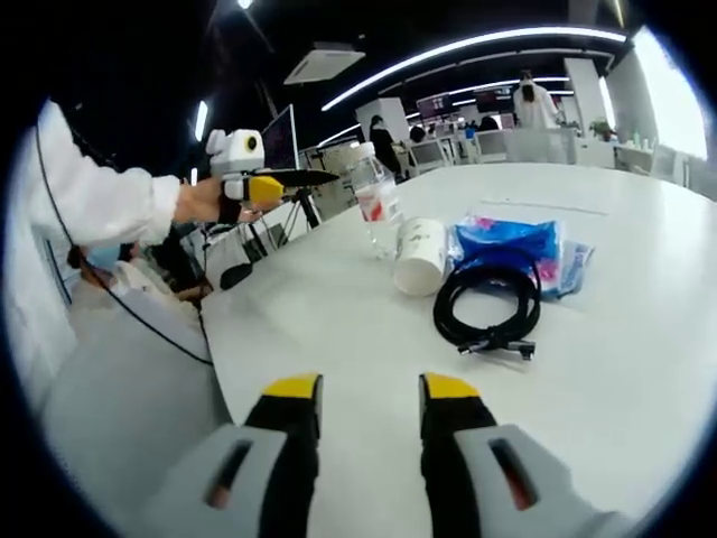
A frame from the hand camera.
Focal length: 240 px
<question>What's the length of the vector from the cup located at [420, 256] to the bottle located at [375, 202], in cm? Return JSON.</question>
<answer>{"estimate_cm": 12.4}</answer>
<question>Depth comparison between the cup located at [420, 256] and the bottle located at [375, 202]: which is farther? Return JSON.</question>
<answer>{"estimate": "bottle"}</answer>
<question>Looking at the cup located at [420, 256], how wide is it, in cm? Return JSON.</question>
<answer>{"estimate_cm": 5.3}</answer>
